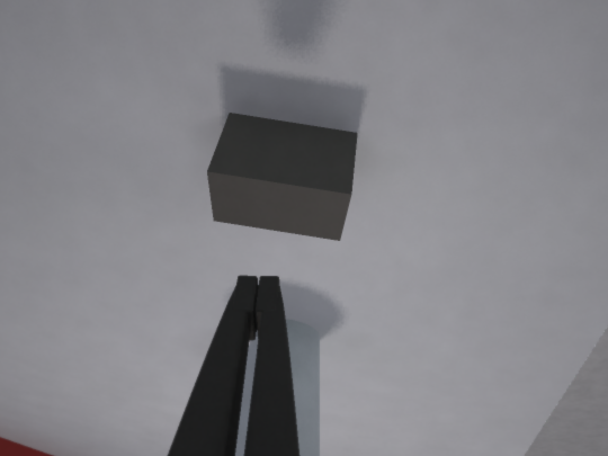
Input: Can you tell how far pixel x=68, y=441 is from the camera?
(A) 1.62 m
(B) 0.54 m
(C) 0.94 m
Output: (C) 0.94 m
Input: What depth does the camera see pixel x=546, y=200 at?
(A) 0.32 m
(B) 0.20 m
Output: (B) 0.20 m
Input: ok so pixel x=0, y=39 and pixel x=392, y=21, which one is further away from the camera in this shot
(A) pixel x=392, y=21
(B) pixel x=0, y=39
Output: (B) pixel x=0, y=39
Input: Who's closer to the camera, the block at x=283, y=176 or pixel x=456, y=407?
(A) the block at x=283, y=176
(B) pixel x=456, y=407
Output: (A) the block at x=283, y=176
